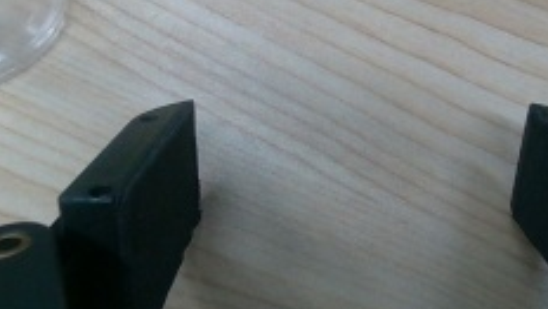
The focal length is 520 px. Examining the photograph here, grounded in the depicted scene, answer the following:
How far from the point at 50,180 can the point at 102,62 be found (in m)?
0.031

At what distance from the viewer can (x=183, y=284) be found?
10.2 centimetres

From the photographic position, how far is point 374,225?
0.341 ft

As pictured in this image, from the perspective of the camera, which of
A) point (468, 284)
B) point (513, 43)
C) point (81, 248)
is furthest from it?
point (513, 43)

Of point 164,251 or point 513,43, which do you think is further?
point 513,43

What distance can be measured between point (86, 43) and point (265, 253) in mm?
70

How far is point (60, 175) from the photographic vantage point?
11.3cm

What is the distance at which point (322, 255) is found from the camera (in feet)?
0.334

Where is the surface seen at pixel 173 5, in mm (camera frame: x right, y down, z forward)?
(-26, -38, 132)

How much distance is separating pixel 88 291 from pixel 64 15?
8.8cm

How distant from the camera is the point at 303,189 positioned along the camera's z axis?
108 millimetres

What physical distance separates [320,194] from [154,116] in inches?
1.51

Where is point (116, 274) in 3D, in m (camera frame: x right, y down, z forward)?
(-0.020, 0.015, 0.068)

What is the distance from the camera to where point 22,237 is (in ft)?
0.216

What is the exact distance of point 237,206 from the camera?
0.108 meters

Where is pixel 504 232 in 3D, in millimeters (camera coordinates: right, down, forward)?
(46, 16, 101)

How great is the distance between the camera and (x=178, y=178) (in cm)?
8.4

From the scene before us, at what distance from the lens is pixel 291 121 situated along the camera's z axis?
0.115 metres

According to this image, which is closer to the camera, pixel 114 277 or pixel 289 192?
pixel 114 277

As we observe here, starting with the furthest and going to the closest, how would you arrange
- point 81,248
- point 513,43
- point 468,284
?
point 513,43 > point 468,284 > point 81,248

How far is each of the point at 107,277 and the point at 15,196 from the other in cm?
5.5

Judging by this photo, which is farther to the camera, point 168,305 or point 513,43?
point 513,43
